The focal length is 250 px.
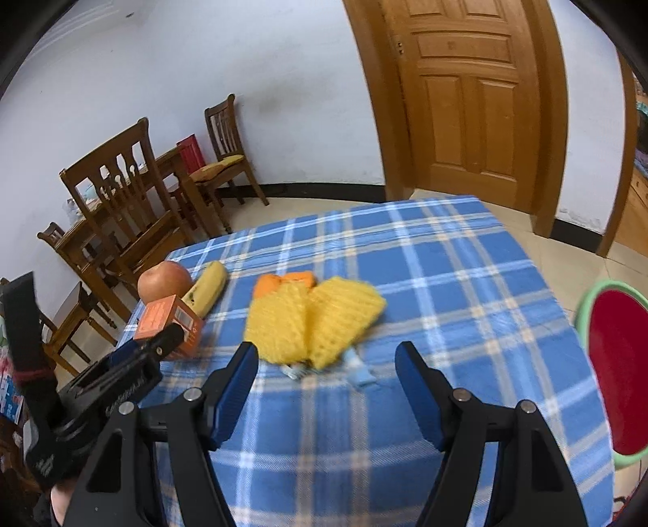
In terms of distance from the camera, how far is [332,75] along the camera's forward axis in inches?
37.74

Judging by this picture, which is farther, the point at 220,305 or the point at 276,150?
the point at 276,150

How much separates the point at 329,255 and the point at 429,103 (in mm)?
1322

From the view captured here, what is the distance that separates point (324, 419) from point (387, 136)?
1301mm

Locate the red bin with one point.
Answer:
[619, 372]

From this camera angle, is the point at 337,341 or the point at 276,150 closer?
the point at 337,341

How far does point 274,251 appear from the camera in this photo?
1.069 feet

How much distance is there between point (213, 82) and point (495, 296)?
6.718ft

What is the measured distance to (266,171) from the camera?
1723mm

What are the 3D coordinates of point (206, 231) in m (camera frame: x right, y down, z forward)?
(-0.684, -0.294, 1.306)

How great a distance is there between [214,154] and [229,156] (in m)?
0.28

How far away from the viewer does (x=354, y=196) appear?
4.920ft

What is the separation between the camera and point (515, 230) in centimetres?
99.5

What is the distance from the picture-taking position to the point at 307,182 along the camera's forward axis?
1.62m

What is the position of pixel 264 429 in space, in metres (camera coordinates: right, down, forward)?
(-0.046, 0.112, 0.162)

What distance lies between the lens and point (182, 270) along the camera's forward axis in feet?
0.93

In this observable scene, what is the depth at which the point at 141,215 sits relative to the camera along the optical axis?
771 millimetres

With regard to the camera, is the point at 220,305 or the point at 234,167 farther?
the point at 234,167
